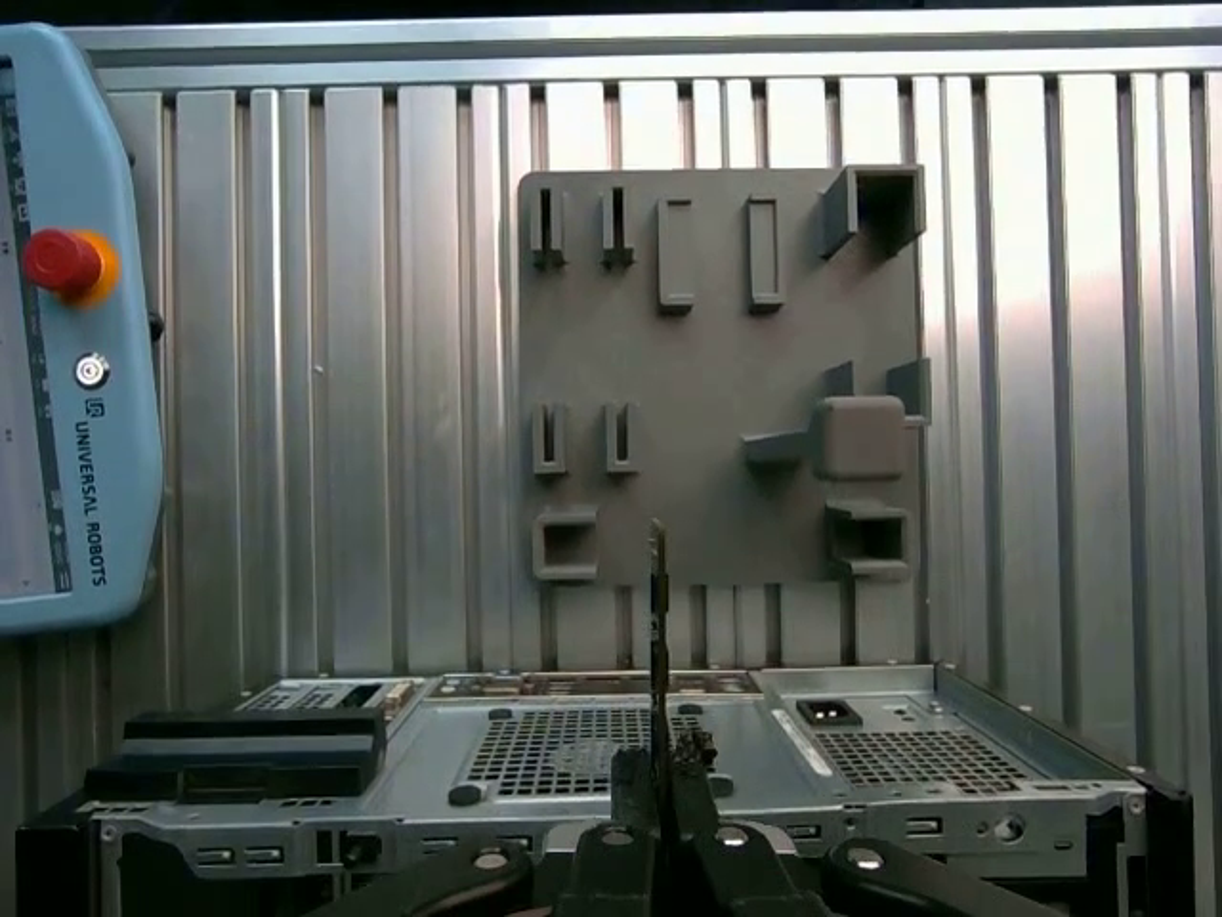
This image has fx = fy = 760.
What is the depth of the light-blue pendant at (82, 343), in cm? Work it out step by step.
Real span ~ 27.7 cm
Endpoints: (82, 52), (82, 625)
Span in the image = 625 - 52 = 573 px
Distance = focal length * real span / span in the image = 760 * 27.7 / 573 = 36.7 cm
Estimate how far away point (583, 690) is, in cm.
35.8
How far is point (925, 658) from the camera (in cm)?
39.5
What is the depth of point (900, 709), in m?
0.361
